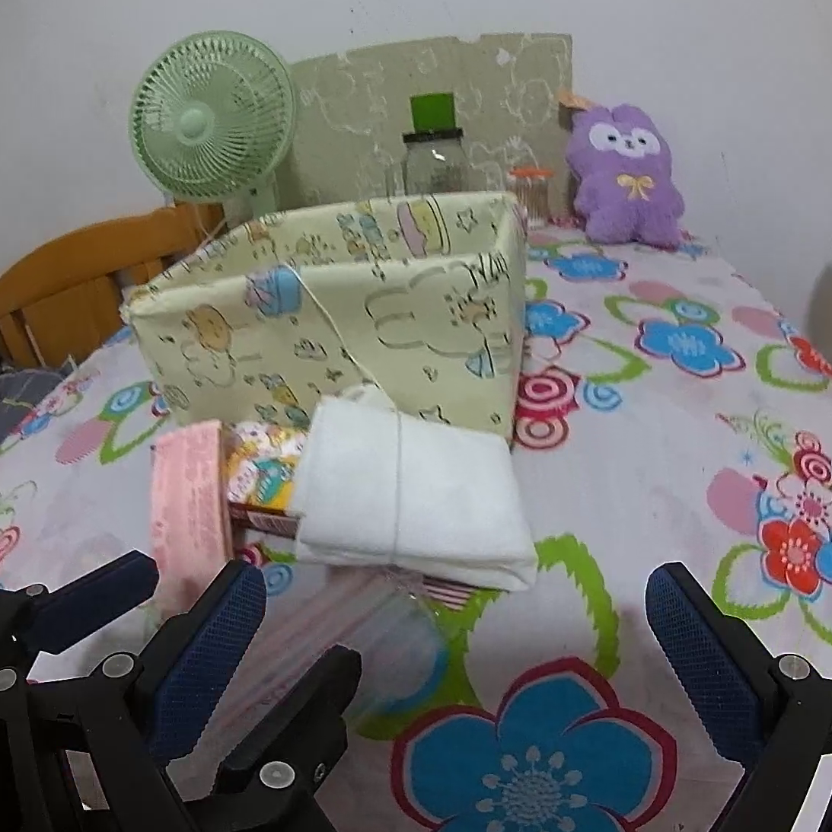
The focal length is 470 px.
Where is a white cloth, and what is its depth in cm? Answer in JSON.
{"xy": [388, 487], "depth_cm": 15.4}
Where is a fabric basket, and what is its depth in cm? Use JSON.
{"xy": [405, 294], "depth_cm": 17.1}
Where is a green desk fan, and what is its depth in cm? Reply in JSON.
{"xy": [215, 109], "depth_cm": 35.5}
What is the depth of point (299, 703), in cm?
8.1
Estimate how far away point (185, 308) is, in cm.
18.3
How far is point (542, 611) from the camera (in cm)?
15.5
